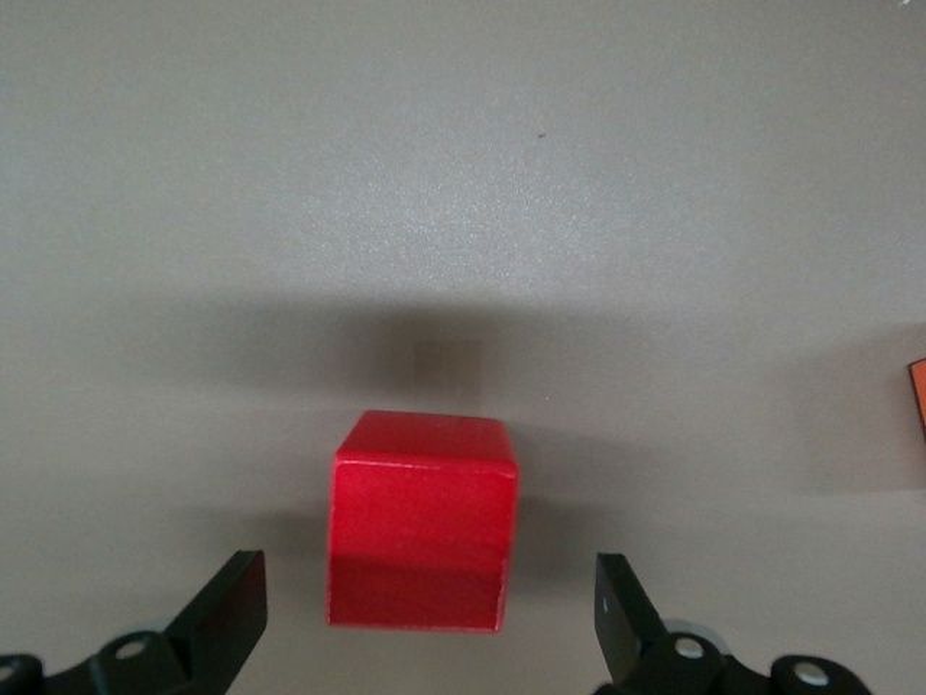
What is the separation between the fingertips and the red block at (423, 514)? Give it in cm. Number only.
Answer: 4.0
